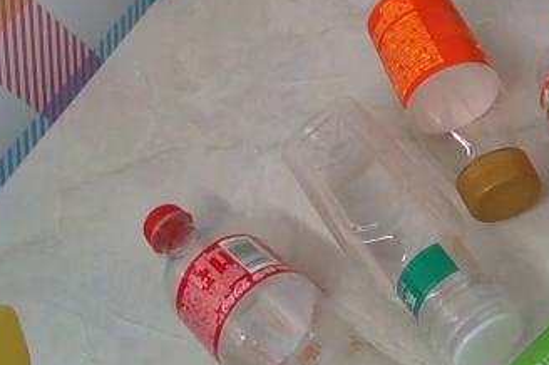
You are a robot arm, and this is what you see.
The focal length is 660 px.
Quick check: if the gripper pushes 4 inches straight ahead, do the fingertips stop short of the green-capped bottle near 399,236? (yes/no) Yes
Left or right: which way does the red-label bottle near 240,295 travel to reach the green-capped bottle near 399,236 in this shot? Right
Along the gripper's pointing axis, does a displacement of 10 inches leave the fingertips short of the plane level with the red-label bottle near 240,295? (yes/no) No
relative to the red-label bottle near 240,295, is the green-capped bottle near 399,236 down or up in the photo Up
